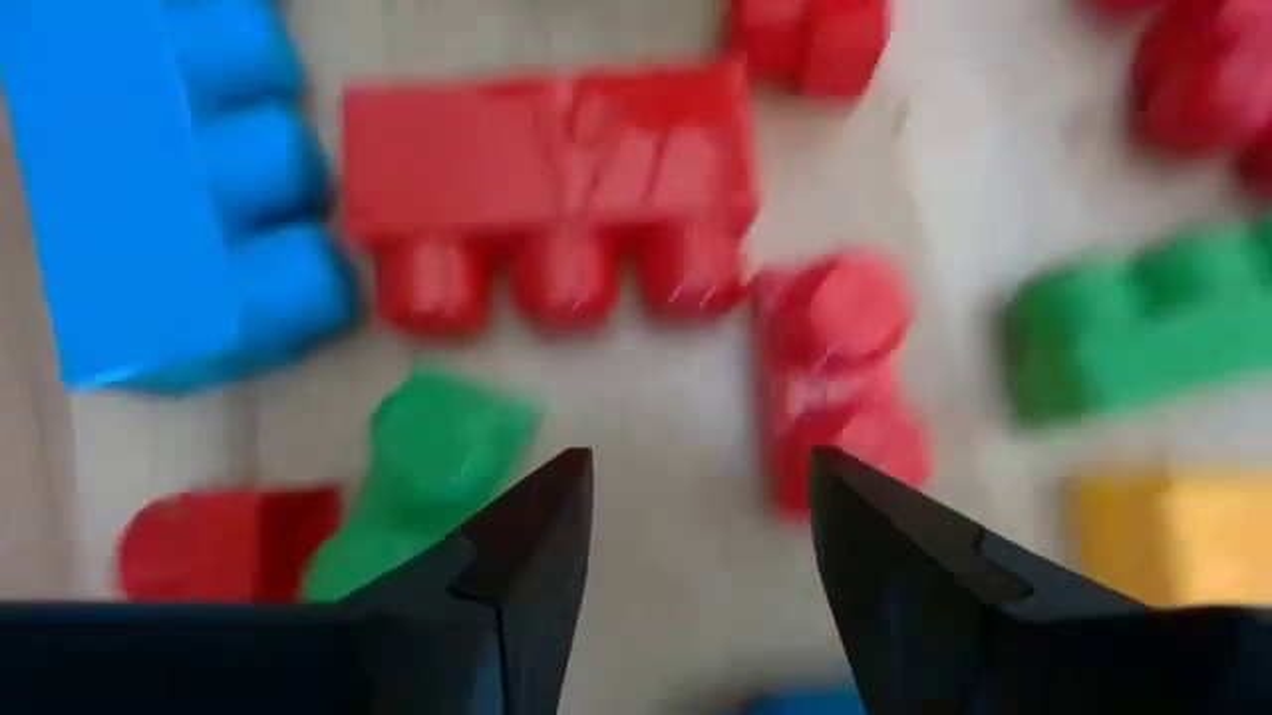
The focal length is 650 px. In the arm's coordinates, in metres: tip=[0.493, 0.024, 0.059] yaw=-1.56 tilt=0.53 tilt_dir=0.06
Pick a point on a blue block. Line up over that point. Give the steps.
Blue block: pixel (173, 167)
Spot straight below the gripper: (686, 469)
Gap right in the picture: about -0.117 m
Gap up in the picture: about 0.066 m
Picture right, in the arm's axes = (cos(yaw), sin(yaw)) = (cos(-1.56), sin(-1.56)) = (0.011, -1.000)
Picture up, in the arm's axes = (-sin(yaw), cos(yaw)) = (1.000, 0.011)
Move = gap right * picture right + gap up * picture up = -0.117 * (0.011, -1.000) + 0.066 * (1.000, 0.011) = (0.065, 0.118) m
Goal = tip + move = (0.493, 0.024) + (0.065, 0.118) = (0.558, 0.142) m
Length of the move = sqrt(0.065^2 + 0.118^2) = 0.135 m
Already lined up (within 0.02 m)? 0.135 >= 0.02, so no
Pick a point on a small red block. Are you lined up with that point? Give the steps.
Small red block: pixel (831, 304)
Spot straight below the gripper: (686, 469)
Gap right in the picture: about 0.028 m
Gap up in the picture: about 0.034 m
Picture right, in the arm's axes = (cos(yaw), sin(yaw)) = (cos(-1.56), sin(-1.56)) = (0.011, -1.000)
Picture up, in the arm's axes = (-sin(yaw), cos(yaw)) = (1.000, 0.011)
Move = gap right * picture right + gap up * picture up = 0.028 * (0.011, -1.000) + 0.034 * (1.000, 0.011) = (0.034, -0.028) m
Goal = tip + move = (0.493, 0.024) + (0.034, -0.028) = (0.527, -0.004) m
Length of the move = sqrt(0.034^2 + (-0.028)^2) = 0.044 m
Lined up (within 0.02 m)? 0.044 >= 0.02, so no
